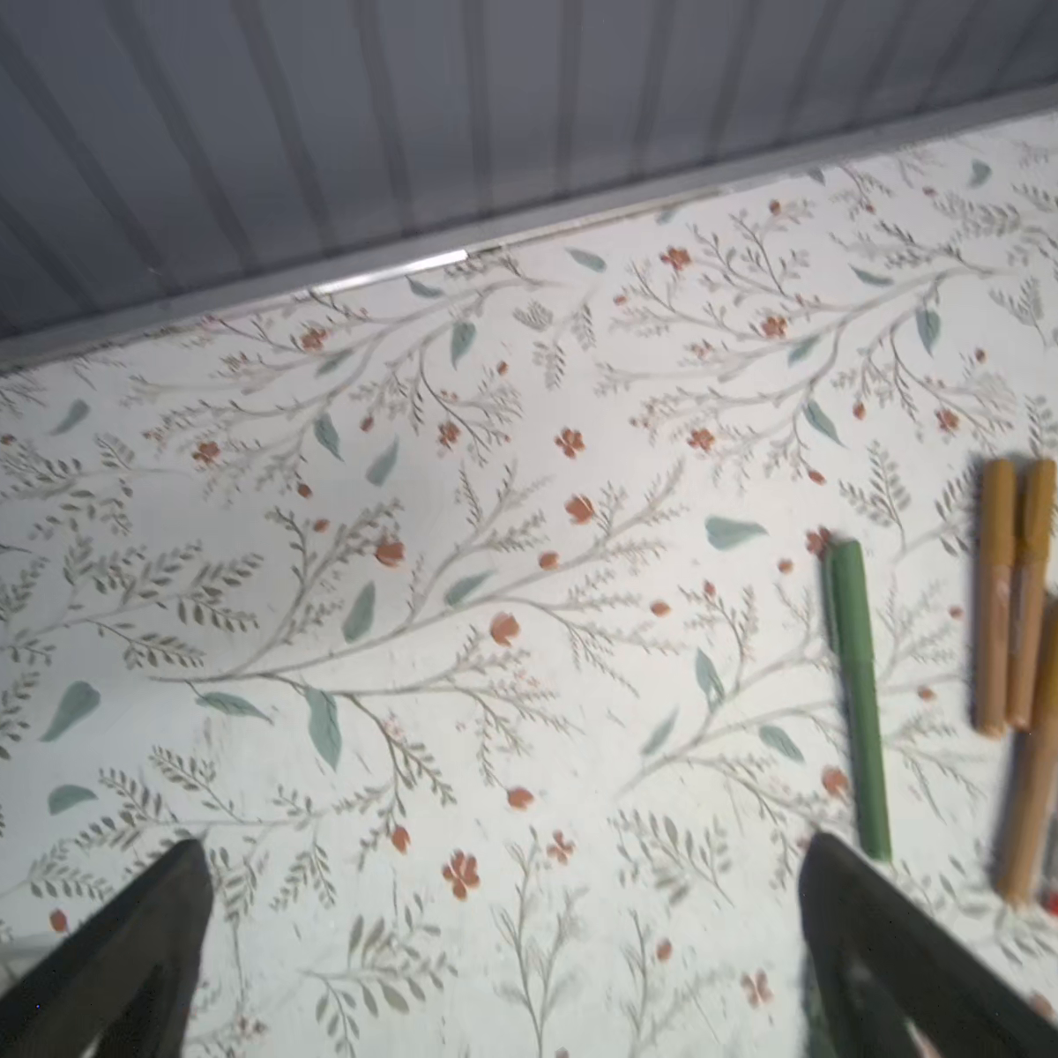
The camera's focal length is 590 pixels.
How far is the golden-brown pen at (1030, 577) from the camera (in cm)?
28.7
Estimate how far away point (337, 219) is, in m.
0.41
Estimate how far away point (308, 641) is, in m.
0.30
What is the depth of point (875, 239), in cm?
38.0
